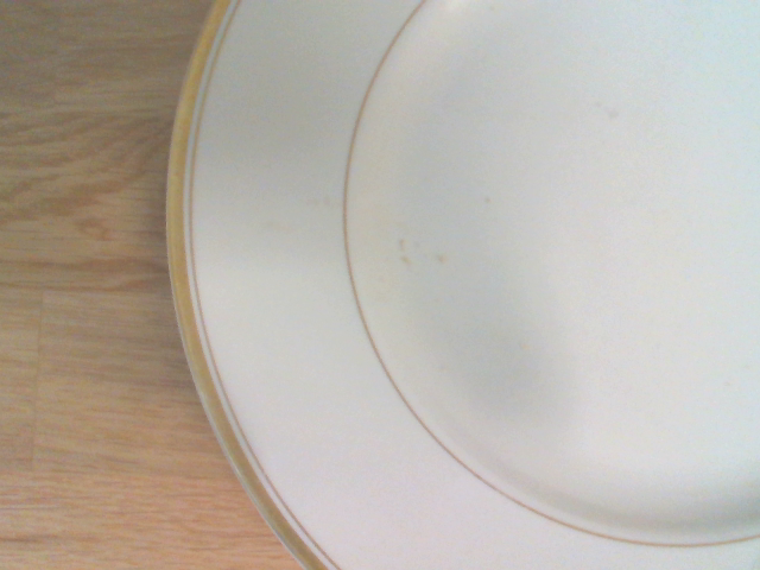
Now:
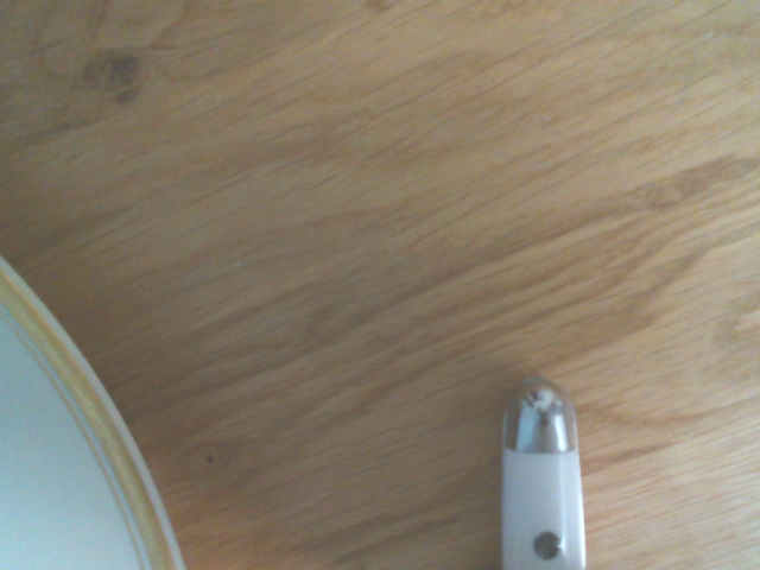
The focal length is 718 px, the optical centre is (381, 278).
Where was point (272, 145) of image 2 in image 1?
out of view
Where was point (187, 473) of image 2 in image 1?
out of view
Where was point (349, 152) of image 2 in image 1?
out of view
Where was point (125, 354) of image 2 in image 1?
out of view
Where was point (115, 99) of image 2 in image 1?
out of view
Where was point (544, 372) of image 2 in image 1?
out of view
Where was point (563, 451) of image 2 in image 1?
out of view
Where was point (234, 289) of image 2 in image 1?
out of view
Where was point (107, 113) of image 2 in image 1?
out of view
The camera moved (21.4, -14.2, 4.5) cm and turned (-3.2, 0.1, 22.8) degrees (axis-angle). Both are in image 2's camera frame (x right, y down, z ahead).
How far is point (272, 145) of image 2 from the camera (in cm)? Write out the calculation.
Same point in image 1: out of view, so can't triangulate
Depth: about 14.1 cm
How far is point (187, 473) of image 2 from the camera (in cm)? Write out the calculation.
Same point in image 1: out of view, so can't triangulate
Depth: about 14.2 cm
